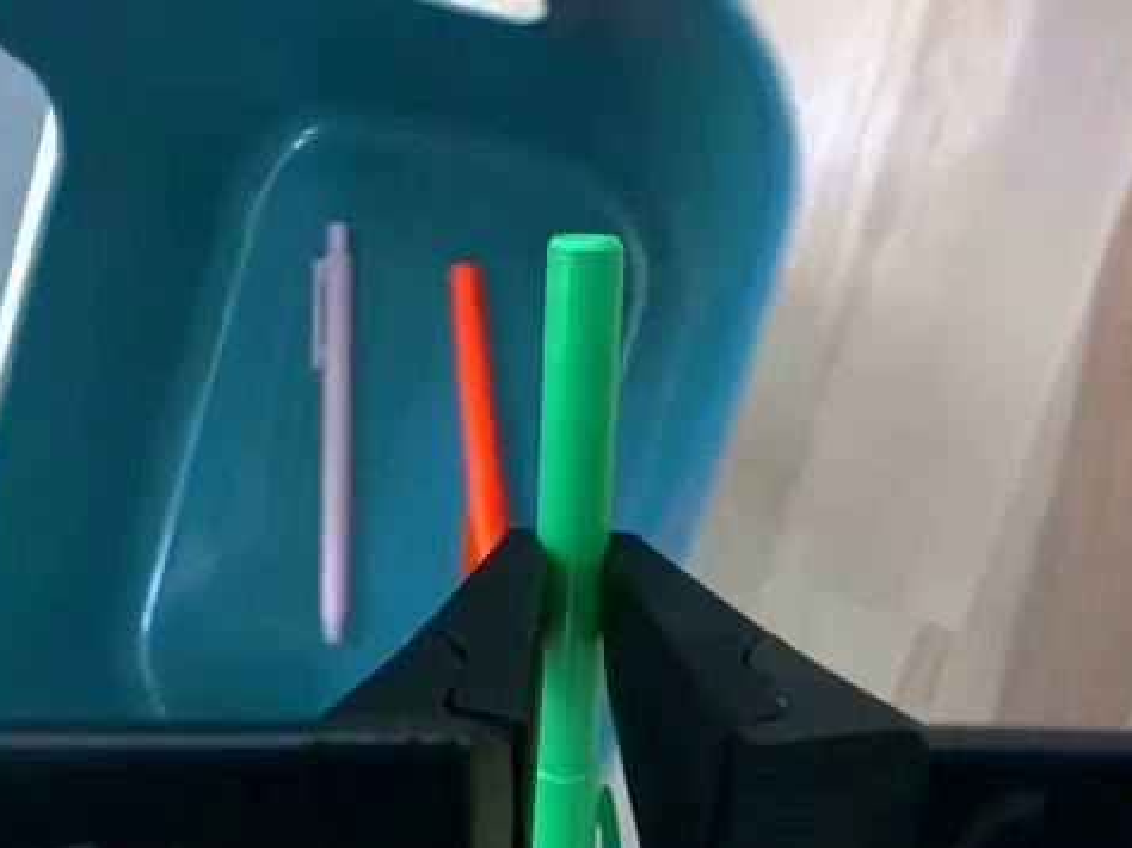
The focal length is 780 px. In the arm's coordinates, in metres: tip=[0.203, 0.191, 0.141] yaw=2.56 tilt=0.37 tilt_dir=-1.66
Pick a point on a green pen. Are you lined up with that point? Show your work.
Green pen: pixel (579, 409)
Spot straight below the gripper: (628, 480)
Offset right in the image ≈ 0.001 m
Offset up in the image ≈ 0.022 m
Image right, in the arm's axes = (cos(yaw), sin(yaw)) = (cos(2.56), sin(2.56)) = (-0.836, 0.549)
Image up, in the arm's axes = (-sin(yaw), cos(yaw)) = (-0.549, -0.836)
Move = offset right × image right + offset up × image up = 0.001 × (-0.836, 0.549) + 0.022 × (-0.549, -0.836) = (-0.013, -0.018) m
New position = tip + move = (0.203, 0.191) + (-0.013, -0.018) = (0.190, 0.173) m
Length of the move = √((-0.013)² + (-0.018)²) = 0.022 m
Lined up (within 0.02 m)? 0.022 ≥ 0.02, so no
